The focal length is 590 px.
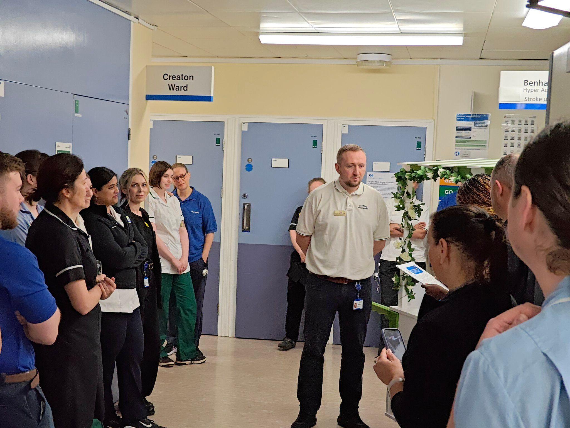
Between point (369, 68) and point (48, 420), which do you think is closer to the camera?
point (48, 420)

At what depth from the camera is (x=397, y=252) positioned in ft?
19.9

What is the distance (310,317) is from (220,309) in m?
2.95

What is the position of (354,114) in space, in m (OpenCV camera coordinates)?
(0.77, -1.09, 6.50)

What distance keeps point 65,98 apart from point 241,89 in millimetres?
2949

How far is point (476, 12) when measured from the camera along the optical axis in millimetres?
4273

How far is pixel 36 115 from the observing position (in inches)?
143

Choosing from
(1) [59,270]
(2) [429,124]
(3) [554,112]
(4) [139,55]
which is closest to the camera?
(3) [554,112]

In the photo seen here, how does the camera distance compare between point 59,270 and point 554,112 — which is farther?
point 59,270

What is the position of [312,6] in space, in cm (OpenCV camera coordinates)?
(20, -149, 427)

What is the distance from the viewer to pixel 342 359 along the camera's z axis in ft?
13.0

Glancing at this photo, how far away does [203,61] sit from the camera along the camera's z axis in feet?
21.8

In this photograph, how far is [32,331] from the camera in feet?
6.55

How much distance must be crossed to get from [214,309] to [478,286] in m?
5.35

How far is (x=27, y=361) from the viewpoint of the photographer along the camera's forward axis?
197cm

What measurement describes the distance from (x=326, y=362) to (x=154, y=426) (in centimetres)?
233

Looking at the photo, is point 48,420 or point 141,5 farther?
point 141,5

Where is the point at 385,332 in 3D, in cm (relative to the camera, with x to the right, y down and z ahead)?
(34, 40, 203)

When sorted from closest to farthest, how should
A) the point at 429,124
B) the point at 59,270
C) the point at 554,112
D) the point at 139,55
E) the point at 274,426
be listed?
the point at 554,112
the point at 59,270
the point at 274,426
the point at 139,55
the point at 429,124

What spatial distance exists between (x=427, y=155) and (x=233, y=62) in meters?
2.36

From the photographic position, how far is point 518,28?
15.5 feet

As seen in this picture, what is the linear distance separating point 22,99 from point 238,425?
2.51 meters

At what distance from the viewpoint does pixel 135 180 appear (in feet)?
13.6
